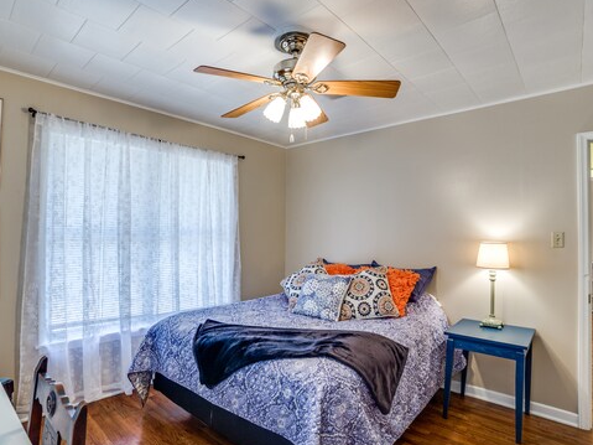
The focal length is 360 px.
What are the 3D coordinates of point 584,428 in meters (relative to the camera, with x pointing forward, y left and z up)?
(2.74, -2.02, -1.46)

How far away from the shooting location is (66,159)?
2577mm

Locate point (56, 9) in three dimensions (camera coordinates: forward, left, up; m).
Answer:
(1.72, 1.24, 1.09)

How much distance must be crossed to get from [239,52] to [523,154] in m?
2.40

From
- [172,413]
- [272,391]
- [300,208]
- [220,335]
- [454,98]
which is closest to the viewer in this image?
[272,391]

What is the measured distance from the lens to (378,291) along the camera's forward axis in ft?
9.78

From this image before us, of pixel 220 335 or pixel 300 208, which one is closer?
pixel 220 335

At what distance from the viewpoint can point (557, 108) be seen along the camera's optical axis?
298 cm

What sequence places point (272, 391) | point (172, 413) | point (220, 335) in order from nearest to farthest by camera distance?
point (272, 391) < point (220, 335) < point (172, 413)

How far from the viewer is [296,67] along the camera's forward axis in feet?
6.07

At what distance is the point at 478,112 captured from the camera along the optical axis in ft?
10.8

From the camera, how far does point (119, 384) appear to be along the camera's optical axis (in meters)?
2.86

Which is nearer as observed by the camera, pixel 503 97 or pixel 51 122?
pixel 51 122

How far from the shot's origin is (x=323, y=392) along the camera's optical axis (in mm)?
1656

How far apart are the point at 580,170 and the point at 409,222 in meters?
1.29

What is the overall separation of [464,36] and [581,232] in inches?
67.9

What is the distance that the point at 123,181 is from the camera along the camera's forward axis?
9.44 feet

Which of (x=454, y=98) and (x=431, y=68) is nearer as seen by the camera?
(x=431, y=68)

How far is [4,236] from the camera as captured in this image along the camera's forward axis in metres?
2.29

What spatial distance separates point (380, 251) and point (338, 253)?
1.64ft

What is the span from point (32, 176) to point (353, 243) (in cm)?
304

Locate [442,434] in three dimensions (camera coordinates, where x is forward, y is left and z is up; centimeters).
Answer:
(256, -99, -147)

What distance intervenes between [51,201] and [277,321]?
76.2 inches
